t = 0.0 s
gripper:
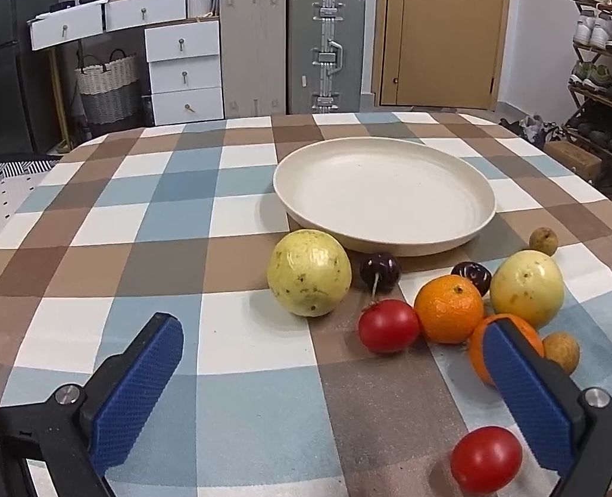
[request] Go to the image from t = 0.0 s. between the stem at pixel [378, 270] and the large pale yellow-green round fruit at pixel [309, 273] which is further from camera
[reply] The stem.
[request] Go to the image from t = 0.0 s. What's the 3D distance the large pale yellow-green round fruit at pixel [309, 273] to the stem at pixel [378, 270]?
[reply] Approximately 56 millimeters.
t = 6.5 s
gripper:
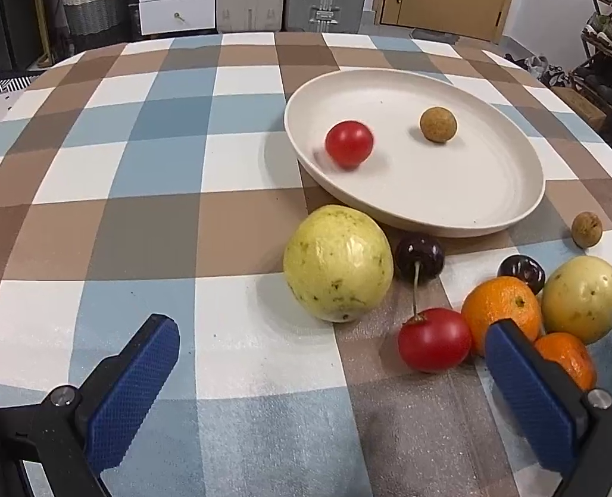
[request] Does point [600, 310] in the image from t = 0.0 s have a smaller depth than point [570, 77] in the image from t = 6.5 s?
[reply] Yes.
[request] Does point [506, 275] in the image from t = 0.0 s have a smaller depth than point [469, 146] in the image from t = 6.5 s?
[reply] Yes.
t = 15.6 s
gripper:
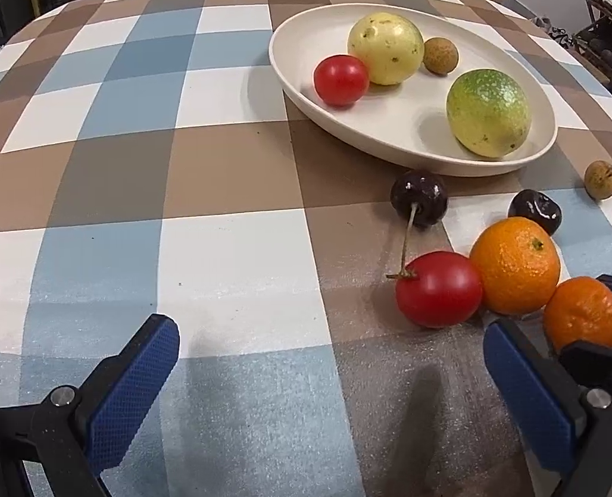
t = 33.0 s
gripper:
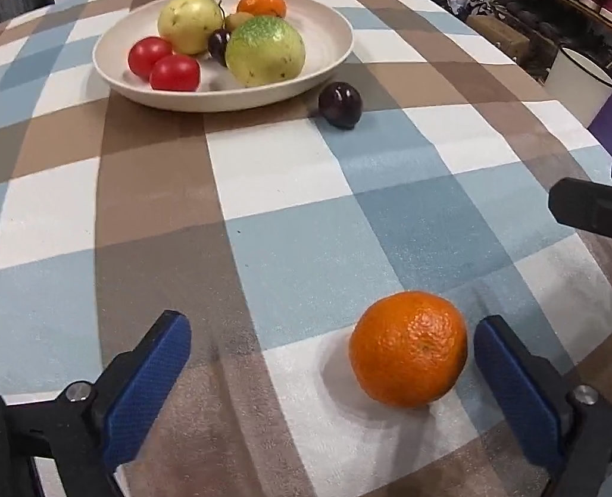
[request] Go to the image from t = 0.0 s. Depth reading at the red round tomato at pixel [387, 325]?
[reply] Approximately 186 millimeters.
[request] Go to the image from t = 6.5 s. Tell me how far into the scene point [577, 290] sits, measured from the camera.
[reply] Approximately 141 millimeters.
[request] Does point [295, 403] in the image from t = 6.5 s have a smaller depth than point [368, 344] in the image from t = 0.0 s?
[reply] Yes.
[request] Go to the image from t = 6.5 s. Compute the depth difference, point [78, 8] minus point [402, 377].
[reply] Approximately 948 millimeters.
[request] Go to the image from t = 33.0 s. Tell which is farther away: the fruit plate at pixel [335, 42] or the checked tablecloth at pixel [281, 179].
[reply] The fruit plate.
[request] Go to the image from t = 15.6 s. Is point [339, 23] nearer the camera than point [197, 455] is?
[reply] No.
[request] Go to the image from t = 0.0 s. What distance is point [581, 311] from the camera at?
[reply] Approximately 208 millimeters.
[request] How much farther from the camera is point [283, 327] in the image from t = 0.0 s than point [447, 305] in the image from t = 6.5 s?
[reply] 32 millimeters.
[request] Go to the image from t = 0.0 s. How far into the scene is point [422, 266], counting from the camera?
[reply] Approximately 258 millimeters.
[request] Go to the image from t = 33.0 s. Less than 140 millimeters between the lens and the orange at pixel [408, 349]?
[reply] Yes.
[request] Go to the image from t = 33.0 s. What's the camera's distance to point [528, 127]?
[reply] Approximately 242 millimeters.
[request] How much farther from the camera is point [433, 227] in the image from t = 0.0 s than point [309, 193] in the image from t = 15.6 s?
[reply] 120 millimeters.
